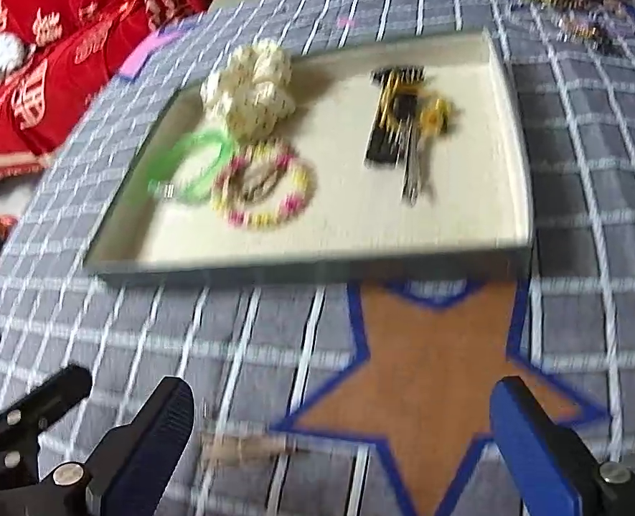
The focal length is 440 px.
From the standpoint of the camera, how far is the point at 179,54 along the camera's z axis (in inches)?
21.15

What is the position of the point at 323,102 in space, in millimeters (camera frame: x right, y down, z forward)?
(4, -126, 345)

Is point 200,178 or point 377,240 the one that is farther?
point 200,178

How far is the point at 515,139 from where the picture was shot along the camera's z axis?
22.4cm

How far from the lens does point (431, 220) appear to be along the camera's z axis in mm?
247

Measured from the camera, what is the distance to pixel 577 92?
0.875ft

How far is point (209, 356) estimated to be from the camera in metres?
0.248

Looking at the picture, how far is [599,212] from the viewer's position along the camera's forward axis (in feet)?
0.701

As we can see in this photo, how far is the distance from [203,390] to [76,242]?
22.3 cm

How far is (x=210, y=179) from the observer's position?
13.08 inches

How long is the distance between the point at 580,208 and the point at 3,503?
27.8cm

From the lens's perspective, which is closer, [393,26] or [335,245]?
[335,245]

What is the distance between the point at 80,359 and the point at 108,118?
34.2 cm

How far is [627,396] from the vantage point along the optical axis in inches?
6.22

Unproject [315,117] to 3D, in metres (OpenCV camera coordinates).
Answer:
(-0.002, -0.111, 0.336)

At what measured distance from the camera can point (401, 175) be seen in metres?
0.274

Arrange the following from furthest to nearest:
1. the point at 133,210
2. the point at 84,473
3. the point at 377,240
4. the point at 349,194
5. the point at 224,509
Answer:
the point at 133,210
the point at 349,194
the point at 377,240
the point at 224,509
the point at 84,473

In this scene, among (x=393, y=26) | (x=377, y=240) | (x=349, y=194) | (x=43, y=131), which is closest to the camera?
(x=377, y=240)

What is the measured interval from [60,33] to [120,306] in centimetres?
192.7

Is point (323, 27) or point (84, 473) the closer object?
point (84, 473)

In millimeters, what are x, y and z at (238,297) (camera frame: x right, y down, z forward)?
(-48, 24, 265)

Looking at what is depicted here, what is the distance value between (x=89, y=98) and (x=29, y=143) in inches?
16.41

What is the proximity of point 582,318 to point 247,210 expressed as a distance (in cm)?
22.0
